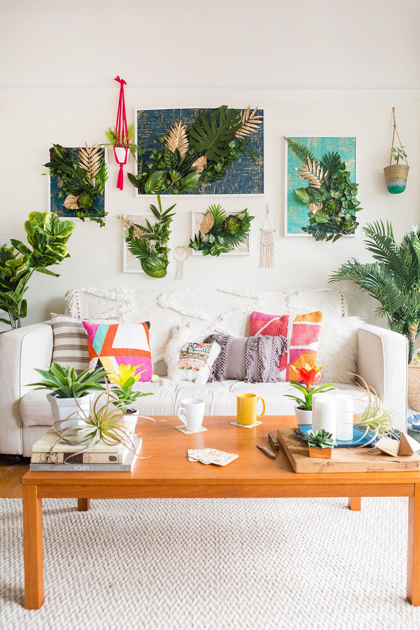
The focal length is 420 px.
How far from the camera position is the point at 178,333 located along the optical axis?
2.52 m

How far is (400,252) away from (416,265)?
0.42ft

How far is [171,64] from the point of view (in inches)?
115

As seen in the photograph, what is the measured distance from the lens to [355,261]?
2.78m

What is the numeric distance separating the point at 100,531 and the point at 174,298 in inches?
59.2

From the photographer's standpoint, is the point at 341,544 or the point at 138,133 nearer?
the point at 341,544

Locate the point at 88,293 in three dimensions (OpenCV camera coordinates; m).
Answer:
(-0.80, -0.14, 2.73)

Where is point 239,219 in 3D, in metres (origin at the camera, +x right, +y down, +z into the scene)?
(0.21, -0.67, 2.91)

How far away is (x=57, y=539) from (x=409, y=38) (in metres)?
3.63

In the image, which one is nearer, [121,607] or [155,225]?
[121,607]

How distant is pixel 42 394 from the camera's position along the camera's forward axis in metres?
2.04

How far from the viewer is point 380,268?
8.63 ft

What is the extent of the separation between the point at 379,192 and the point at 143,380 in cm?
209

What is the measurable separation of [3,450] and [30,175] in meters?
1.91

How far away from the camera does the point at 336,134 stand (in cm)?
291

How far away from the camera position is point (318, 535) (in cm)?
150

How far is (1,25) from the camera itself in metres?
2.93

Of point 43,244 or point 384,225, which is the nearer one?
point 43,244

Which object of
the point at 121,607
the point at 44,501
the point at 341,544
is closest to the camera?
the point at 121,607

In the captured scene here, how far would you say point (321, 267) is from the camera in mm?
2965

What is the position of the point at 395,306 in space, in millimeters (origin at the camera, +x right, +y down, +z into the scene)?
(1110, -50, 2494)

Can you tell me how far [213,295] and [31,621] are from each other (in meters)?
1.95

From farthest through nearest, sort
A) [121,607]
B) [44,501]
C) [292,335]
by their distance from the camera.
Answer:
[292,335]
[44,501]
[121,607]
